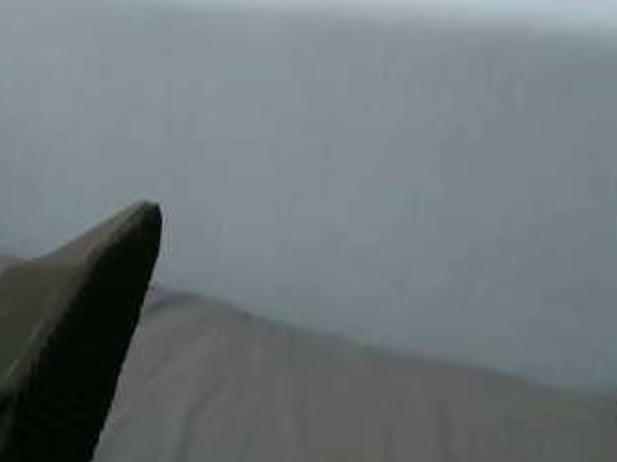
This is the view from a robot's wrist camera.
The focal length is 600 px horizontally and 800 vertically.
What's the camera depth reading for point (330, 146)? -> 794mm
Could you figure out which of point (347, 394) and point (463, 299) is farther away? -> point (463, 299)
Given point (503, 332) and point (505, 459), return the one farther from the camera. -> point (503, 332)
